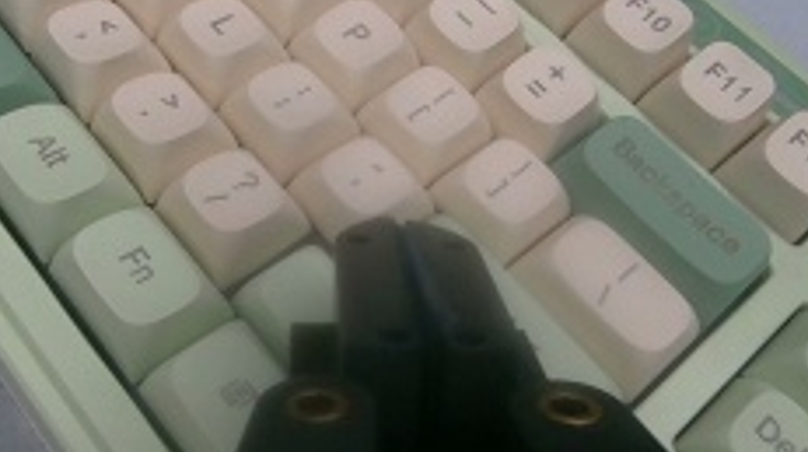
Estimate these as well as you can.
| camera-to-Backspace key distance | 5 inches. |
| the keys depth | 5 inches. |
